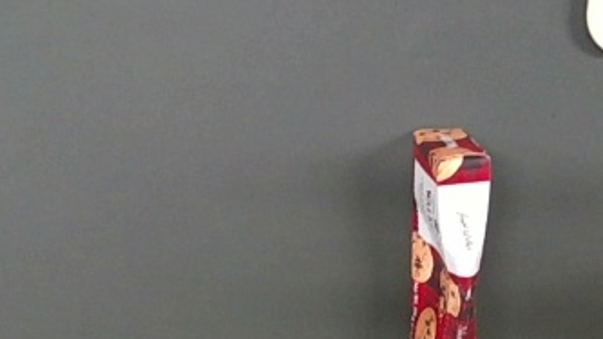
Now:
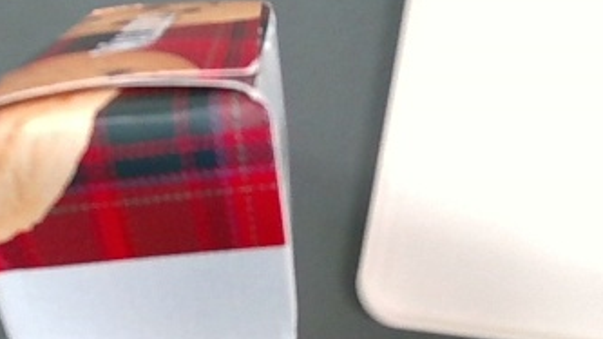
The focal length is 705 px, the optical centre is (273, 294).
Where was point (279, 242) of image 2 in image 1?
moved
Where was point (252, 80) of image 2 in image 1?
moved
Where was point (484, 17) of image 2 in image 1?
out of view
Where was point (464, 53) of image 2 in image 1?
out of view
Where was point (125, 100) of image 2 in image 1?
moved
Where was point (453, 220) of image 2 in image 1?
out of view
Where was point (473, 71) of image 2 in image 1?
out of view
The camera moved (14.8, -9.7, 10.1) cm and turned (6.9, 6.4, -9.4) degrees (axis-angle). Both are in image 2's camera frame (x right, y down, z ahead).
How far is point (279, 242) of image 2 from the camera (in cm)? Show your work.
Match in image 1: it moved, so can't triangulate
Estimated depth ≈ 8.7 cm
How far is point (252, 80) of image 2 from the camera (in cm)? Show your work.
Match in image 1: it moved, so can't triangulate
Estimated depth ≈ 8.2 cm
